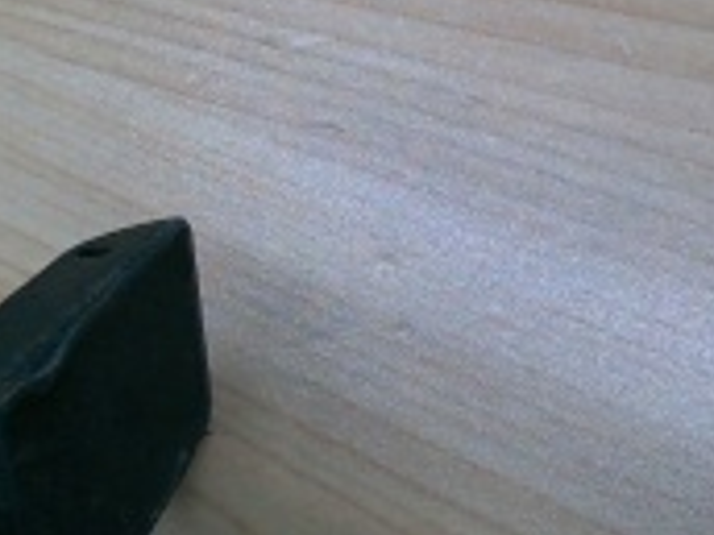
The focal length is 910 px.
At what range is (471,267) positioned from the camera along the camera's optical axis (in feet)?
0.35

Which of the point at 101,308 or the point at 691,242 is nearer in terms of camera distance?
the point at 101,308

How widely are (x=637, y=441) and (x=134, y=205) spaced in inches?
2.64

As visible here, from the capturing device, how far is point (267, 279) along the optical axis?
111mm

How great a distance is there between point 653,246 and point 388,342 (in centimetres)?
3.4

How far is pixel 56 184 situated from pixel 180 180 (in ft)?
0.05

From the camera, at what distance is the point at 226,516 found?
100 millimetres

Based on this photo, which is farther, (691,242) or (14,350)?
(691,242)

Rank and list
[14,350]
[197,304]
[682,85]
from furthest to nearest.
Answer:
[682,85]
[197,304]
[14,350]

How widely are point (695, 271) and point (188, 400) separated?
0.06 m

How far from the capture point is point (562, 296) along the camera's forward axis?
4.10 inches

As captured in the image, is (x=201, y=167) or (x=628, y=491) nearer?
(x=628, y=491)

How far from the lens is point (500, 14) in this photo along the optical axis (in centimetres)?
12.3

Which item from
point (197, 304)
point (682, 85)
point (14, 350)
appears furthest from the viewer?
point (682, 85)

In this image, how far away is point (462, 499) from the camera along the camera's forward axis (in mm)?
97

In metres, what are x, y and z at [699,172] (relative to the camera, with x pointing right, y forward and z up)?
(0.043, 0.108, 0.012)

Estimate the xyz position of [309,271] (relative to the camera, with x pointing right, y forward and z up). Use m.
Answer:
(-0.005, 0.110, 0.000)

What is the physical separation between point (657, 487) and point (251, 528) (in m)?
0.04

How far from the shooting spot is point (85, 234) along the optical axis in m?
0.12

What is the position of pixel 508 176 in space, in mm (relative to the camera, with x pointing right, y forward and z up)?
(19, 112, 12)

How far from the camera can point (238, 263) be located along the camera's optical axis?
0.368ft

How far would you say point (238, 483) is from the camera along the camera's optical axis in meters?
0.10
